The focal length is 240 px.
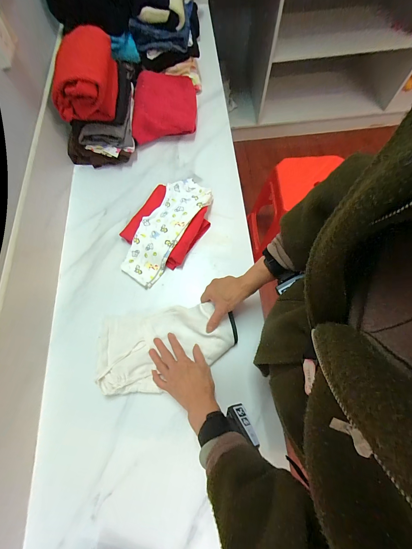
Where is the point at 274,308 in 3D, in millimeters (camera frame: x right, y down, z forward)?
(103, 53, 358)

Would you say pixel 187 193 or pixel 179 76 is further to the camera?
pixel 179 76

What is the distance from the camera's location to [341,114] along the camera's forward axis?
4.977 feet

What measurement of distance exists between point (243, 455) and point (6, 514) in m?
0.45

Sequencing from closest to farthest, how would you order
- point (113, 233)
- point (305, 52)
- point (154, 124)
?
point (113, 233) < point (154, 124) < point (305, 52)

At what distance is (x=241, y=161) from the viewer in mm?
1574

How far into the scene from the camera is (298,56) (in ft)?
3.94

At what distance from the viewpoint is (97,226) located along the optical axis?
630mm

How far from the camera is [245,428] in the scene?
36.4cm

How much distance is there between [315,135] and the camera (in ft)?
5.38

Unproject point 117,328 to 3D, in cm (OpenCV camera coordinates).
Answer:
(-19.1, 11.9, 50.7)

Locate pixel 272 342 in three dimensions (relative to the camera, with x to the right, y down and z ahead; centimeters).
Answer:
(9.1, 9.5, 33.0)

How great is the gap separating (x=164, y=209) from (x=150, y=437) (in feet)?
1.63

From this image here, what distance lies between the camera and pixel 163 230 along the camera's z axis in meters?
0.57

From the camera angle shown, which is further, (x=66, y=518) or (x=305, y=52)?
(x=305, y=52)

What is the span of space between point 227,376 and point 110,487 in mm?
291

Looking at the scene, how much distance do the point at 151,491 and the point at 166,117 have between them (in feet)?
2.89

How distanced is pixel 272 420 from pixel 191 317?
25.1 cm

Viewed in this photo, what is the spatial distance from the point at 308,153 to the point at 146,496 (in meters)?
2.05

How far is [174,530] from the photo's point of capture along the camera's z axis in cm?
39.5

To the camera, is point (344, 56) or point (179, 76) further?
point (344, 56)

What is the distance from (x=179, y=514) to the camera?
1.324ft

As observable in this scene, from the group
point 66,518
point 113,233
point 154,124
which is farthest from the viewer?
point 154,124
